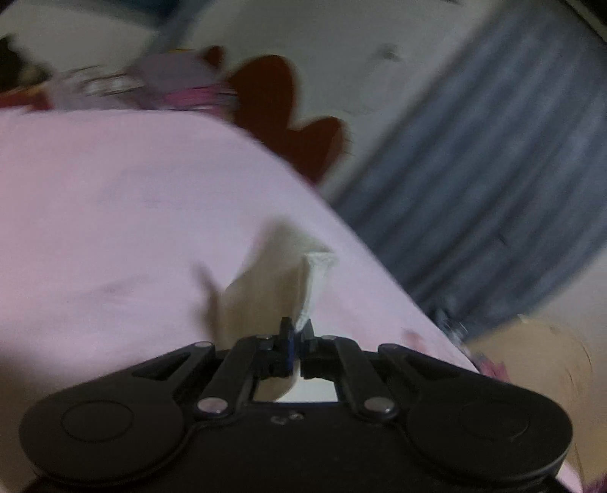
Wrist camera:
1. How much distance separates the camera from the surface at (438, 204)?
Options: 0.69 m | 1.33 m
1.33 m
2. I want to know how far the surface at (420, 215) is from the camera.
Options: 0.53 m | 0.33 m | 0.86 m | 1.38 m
1.38 m
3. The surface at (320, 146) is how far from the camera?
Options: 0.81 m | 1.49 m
1.49 m
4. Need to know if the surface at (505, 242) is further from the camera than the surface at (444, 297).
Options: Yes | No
No
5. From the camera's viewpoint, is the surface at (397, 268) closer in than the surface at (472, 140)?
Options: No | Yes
No
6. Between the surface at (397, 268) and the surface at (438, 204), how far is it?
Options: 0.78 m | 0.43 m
0.43 m
